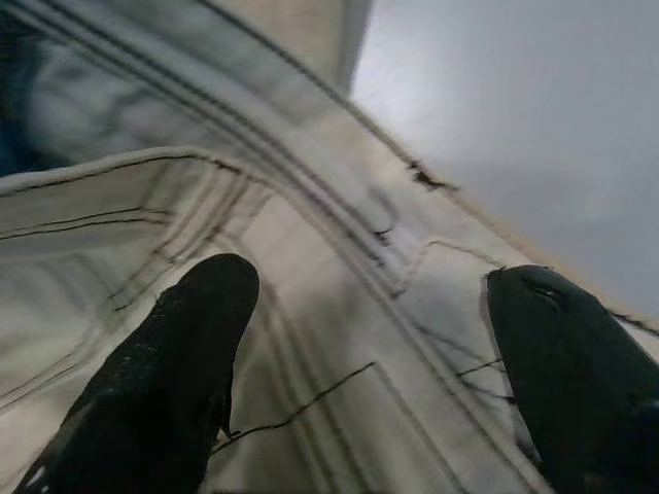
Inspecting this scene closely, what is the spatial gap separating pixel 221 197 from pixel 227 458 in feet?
0.219

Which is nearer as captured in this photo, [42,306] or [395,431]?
[395,431]

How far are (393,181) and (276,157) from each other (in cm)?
3.2

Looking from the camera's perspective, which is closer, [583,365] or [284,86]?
[583,365]

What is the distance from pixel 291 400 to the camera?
10.2 centimetres

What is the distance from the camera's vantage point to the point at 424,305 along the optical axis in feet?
0.330

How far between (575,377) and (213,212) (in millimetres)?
93

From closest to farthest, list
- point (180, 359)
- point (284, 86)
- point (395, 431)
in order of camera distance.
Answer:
point (180, 359)
point (395, 431)
point (284, 86)

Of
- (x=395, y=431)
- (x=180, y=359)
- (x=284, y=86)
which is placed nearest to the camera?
(x=180, y=359)

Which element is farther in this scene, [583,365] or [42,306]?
[42,306]

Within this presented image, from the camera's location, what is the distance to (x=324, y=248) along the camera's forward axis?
0.111 m

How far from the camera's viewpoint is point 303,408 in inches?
3.99

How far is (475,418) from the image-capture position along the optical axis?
8.7cm

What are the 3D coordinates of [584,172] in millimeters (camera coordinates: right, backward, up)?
(65, -106, 20)

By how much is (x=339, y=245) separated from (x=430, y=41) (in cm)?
7.4

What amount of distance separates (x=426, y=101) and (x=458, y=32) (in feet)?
0.088

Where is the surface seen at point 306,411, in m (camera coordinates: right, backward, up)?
(-0.006, -0.101, -0.039)

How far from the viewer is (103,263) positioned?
0.390 feet

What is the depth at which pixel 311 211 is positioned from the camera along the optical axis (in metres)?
0.113

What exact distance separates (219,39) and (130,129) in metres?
0.033

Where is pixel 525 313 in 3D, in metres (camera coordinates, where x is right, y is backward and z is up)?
(0.038, -0.082, -0.012)

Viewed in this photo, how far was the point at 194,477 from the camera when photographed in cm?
6.7

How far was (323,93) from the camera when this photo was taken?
11.9 centimetres
